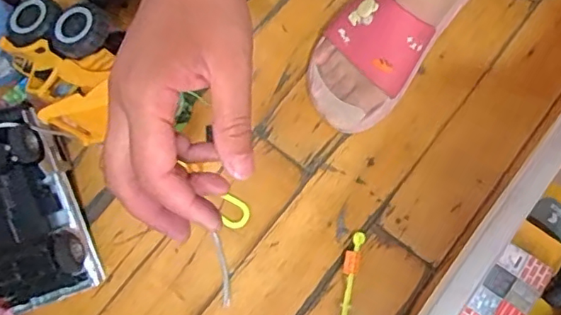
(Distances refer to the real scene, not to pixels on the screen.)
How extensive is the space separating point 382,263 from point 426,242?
0.155 ft

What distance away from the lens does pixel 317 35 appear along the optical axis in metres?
0.584

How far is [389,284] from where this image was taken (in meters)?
0.510

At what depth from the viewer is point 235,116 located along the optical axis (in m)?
0.277

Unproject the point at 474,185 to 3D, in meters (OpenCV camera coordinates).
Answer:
(0.195, 0.028, 0.519)

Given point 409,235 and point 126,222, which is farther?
point 126,222

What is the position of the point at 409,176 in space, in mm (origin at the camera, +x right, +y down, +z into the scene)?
(131, 19, 530)

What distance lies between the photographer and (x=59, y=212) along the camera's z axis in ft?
1.733

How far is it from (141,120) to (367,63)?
297 mm

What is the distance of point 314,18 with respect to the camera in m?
0.588

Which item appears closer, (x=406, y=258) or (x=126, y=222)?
(x=406, y=258)

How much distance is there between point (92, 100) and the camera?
0.486 metres

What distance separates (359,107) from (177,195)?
0.291 m

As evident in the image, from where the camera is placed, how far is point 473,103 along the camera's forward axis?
0.536m

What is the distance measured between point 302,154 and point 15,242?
264mm

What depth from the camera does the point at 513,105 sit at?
20.81 inches

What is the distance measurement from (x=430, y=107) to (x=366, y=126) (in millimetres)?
71

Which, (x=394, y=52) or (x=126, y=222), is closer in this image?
(x=394, y=52)

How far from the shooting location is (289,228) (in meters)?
0.537

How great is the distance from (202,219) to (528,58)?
16.37 inches

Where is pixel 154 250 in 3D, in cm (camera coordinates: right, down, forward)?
(-11.9, 8.9, 55.5)
